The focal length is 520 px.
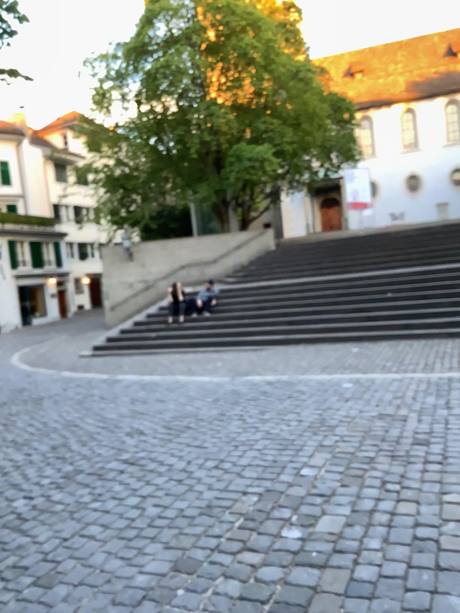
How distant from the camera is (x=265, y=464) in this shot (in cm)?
391

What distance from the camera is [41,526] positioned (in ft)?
10.7

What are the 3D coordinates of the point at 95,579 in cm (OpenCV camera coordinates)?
(-66, 140, 258)

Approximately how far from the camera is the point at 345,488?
131 inches

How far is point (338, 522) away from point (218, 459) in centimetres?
143

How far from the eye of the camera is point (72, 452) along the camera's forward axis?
4742 mm

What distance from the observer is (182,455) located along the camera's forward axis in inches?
171

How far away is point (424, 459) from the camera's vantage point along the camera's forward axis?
12.1 feet

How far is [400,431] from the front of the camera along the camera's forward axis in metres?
4.38

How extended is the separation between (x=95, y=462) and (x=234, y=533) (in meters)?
1.91

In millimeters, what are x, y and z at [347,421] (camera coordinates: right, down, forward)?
(1105, 1135, 4820)

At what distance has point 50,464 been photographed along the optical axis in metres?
4.48

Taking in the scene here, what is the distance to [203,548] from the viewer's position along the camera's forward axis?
9.05ft

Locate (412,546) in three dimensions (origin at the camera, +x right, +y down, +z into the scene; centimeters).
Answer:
(91, 122, 257)
